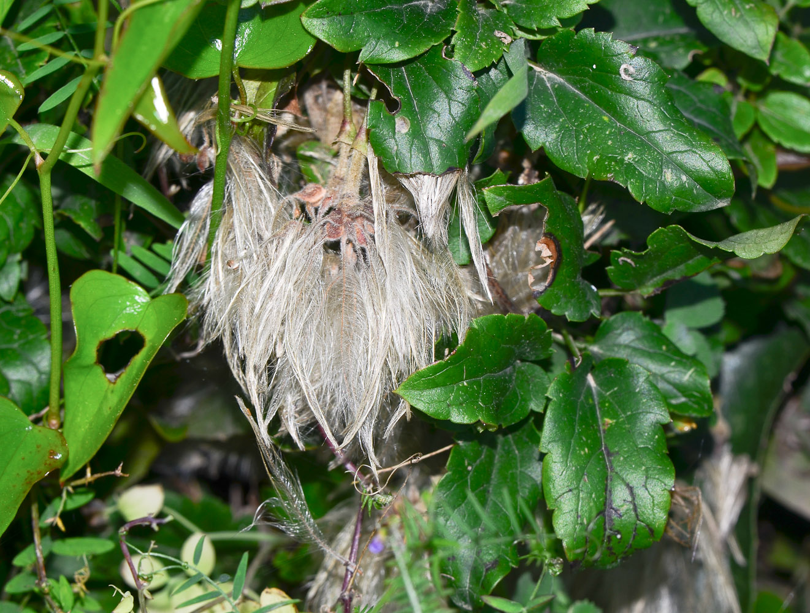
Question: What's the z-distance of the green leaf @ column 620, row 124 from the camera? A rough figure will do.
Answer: About 175 mm.

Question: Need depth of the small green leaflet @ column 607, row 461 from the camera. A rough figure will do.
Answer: About 178 mm.

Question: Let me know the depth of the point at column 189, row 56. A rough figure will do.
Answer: About 170 mm.

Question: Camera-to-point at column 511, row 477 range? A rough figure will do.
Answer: About 184 mm.

